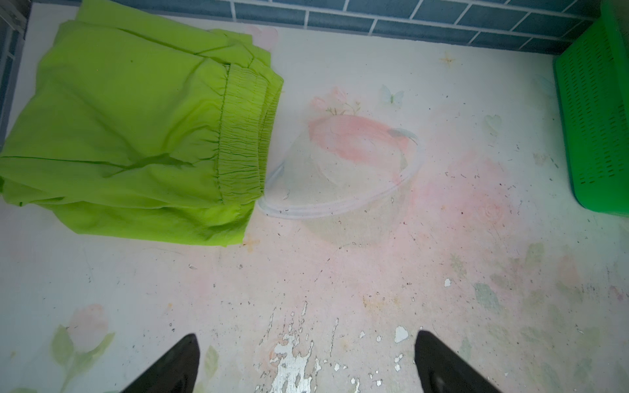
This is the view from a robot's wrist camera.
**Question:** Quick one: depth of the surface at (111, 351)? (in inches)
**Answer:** 9.5

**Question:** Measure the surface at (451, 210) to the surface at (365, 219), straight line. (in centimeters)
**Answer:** 15.0

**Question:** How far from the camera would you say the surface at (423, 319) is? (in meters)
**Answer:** 0.310

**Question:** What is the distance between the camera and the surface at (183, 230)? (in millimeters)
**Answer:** 260

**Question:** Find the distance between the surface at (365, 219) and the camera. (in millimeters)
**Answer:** 324

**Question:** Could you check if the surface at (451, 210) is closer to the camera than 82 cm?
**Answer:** yes

